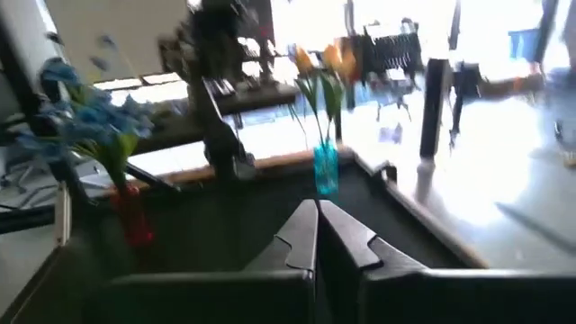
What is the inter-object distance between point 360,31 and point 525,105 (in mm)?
2988

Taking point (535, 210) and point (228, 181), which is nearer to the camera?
point (228, 181)

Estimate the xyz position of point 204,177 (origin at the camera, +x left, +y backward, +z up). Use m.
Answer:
(0.253, -0.836, -0.044)

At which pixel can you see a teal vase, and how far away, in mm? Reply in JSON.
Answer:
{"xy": [326, 169], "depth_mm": 702}

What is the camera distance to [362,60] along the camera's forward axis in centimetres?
240.4

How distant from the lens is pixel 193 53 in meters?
0.45

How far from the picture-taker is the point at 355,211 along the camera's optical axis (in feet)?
2.11

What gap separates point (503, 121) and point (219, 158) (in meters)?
3.83

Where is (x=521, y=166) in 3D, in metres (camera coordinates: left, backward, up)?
(-1.937, -2.455, -0.038)

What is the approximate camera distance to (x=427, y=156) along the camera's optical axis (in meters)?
2.73

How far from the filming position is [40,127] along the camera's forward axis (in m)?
0.61

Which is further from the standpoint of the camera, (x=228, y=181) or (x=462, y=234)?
(x=462, y=234)

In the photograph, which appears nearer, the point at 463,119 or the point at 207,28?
the point at 207,28

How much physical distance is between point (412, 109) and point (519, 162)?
1.54m

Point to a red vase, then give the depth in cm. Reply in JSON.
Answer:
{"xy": [135, 216], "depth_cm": 58.7}

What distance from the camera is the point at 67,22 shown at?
8.450 ft

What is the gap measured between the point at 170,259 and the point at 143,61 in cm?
291.7

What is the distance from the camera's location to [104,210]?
29.10 inches

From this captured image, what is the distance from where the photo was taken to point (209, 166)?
0.91m
